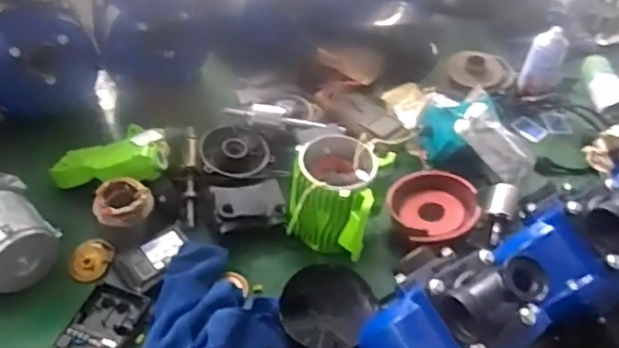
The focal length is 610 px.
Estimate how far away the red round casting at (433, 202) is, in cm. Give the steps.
Edges: (387, 205), (480, 206)
Actual span ≈ 16.0 cm
Span in the image = √((480 − 387)² + (206 − 205)²) = 93 px
Depth = focal length × actual span ÷ span in the image = 610 × 16.0 ÷ 93 = 104.9 cm
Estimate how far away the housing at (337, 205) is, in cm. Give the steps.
Edges: (341, 134), (324, 253)
Actual span ≈ 19.0 cm
Span in the image = √((341 − 324)² + (253 − 134)²) = 120 px
Depth = focal length × actual span ÷ span in the image = 610 × 19.0 ÷ 120 = 96.6 cm
